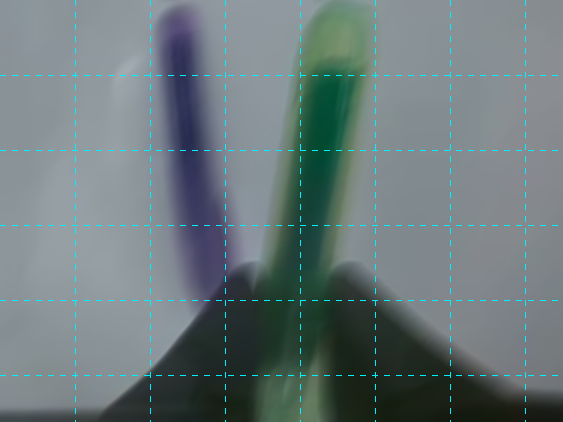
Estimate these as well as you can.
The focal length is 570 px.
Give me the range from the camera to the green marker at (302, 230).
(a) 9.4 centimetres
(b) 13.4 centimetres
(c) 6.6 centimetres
a
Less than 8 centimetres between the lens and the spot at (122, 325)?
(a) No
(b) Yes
a
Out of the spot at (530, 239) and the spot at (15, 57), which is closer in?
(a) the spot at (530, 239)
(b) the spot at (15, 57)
b
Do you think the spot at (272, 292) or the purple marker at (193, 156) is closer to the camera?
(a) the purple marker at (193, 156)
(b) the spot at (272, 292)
b
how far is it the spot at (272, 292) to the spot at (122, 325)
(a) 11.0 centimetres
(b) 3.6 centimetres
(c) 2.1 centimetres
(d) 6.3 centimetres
a
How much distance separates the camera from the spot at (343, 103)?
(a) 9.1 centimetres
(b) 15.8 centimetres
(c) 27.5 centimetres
a
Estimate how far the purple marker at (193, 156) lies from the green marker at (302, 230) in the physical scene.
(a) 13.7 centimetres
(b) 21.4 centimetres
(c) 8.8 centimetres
c
